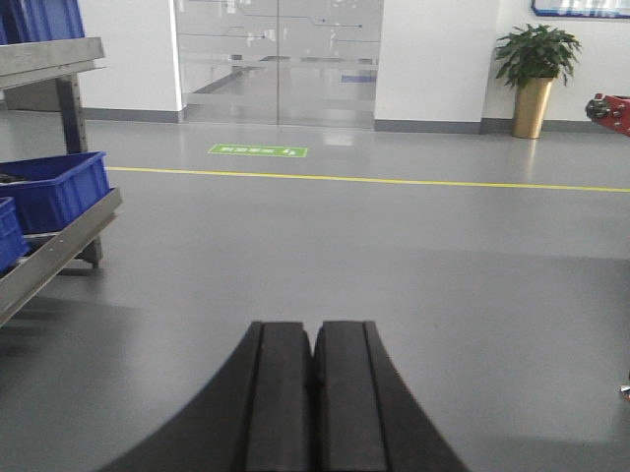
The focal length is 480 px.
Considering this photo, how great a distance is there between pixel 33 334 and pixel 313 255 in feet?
3.564

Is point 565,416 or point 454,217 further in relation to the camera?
point 454,217

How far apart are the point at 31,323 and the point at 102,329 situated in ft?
0.823

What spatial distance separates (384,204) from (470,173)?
895 mm

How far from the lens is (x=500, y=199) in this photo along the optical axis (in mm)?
2824

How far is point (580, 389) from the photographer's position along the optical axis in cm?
141.1

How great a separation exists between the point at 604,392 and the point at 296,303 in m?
0.980

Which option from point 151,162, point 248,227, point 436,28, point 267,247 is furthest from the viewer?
point 436,28

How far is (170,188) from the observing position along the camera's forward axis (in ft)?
9.539

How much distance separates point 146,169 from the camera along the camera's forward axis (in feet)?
10.618

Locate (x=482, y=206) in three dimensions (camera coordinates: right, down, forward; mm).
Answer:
(996, -40, 2718)

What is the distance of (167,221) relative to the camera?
244.7 cm

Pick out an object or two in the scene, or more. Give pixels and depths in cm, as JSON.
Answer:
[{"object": "grey rack", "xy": [60, 246], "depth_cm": 146.7}]

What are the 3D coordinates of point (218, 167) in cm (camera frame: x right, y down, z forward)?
(-57.8, -31.6, 330.4)

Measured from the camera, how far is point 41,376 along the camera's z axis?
4.670 feet

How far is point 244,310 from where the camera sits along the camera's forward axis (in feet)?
5.688

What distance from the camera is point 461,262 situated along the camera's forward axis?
210.4cm

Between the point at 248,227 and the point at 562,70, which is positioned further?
the point at 562,70
